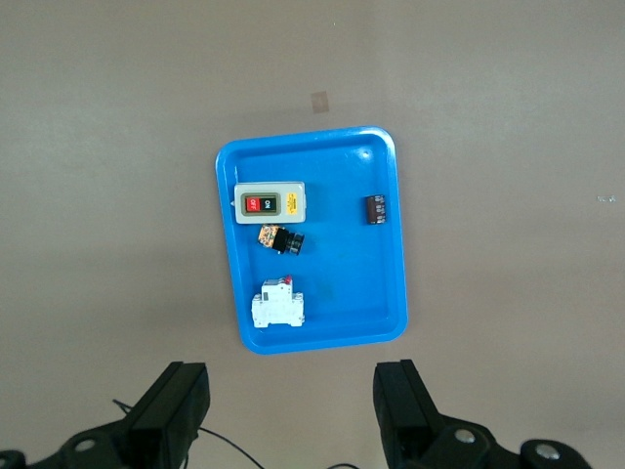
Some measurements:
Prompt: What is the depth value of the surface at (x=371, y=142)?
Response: 56.6 centimeters

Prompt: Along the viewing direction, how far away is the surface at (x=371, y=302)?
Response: 61.9 centimeters

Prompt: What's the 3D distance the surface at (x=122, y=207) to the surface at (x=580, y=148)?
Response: 71.9 centimeters

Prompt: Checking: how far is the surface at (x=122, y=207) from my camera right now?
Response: 58.8 centimeters

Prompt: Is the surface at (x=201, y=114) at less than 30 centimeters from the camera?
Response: no

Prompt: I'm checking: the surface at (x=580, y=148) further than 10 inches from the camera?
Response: yes

